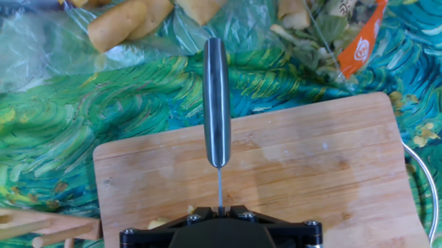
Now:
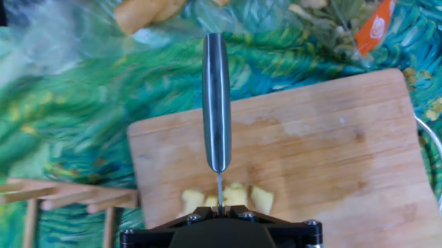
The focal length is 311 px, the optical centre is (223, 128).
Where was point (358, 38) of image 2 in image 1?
[341, 59]
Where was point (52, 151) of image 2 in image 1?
[10, 174]
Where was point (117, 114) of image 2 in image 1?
[83, 135]
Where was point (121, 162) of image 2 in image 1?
[84, 188]
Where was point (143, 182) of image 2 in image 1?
[107, 211]
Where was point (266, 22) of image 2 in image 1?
[248, 42]
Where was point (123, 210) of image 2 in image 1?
[83, 242]
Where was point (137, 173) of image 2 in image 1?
[101, 201]
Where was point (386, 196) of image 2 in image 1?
[374, 230]
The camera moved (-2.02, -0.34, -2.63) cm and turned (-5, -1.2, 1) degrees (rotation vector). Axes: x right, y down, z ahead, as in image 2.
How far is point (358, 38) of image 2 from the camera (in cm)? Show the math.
Match in image 1: (341, 59)
Lens distortion: small
Corrected for the turn = (341, 59) rotated by (5, 1.2, -1) degrees = (350, 27)
Disparity in y = 27 − 38 = -11 px
Pixels from centre = 27 − 128 = -101 px
Depth = (focal length × move down − pixels from centre × move ahead) ÷ disparity = (311 × (-0.34) − (-101) × (-2.63)) ÷ (-11) = (-105.74 − 265.63) ÷ (-11) = -371.37 ÷ (-11) = 33.8 cm
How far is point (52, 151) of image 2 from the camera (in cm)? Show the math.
Match in image 1: (10, 174)
Lens distortion: small
Corrected for the turn = (10, 174) rotated by (5, 1.2, -1) degrees = (22, 150)
Disparity in x = 22 − 52 = -30 px
Pixels from centre = 22 − 223 = -201 px
Depth = (focal length × move right − pixels from centre × move ahead) ÷ disparity = (311 × (-2.02) − (-201) × (-2.63)) ÷ (-30) = (-628.22 − 528.63) ÷ (-30) = -1156.85 ÷ (-30) = 38.6 cm
